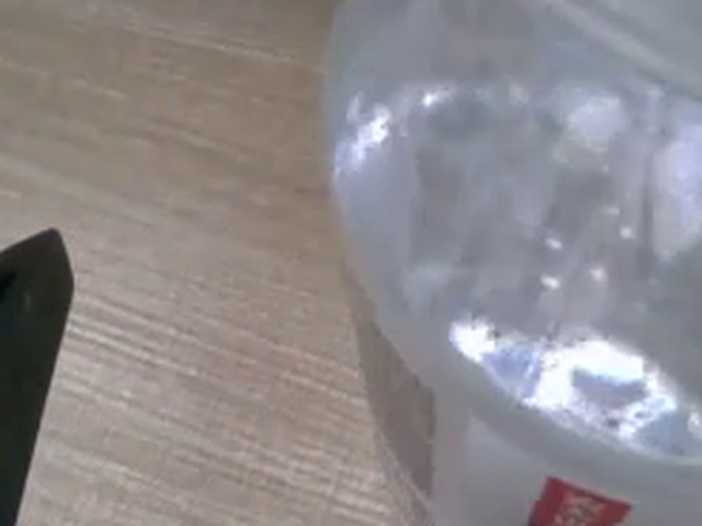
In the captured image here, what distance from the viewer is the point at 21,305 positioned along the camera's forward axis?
0.338 feet

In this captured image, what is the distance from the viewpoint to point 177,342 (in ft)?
0.75

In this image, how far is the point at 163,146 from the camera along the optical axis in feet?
0.84

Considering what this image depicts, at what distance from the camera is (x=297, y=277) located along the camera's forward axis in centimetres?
23.4

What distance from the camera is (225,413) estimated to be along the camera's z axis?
0.720 ft

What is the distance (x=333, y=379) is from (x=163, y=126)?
0.09m

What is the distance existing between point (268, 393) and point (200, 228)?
1.95 inches

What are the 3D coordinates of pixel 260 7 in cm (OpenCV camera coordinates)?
(-2.6, -7.5, 27.6)

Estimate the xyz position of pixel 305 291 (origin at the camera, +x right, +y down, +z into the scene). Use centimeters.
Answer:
(-1.1, 0.7, 23.2)

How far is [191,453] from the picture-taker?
216 mm

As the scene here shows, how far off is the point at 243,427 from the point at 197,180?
0.230 ft

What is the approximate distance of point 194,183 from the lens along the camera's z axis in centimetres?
24.9

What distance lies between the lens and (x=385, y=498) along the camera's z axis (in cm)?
20.8

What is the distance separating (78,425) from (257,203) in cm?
7.2

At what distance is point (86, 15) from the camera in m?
0.28

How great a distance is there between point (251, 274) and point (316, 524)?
6.5cm

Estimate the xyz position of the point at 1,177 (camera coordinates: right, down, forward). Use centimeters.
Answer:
(-9.5, -2.3, 25.5)
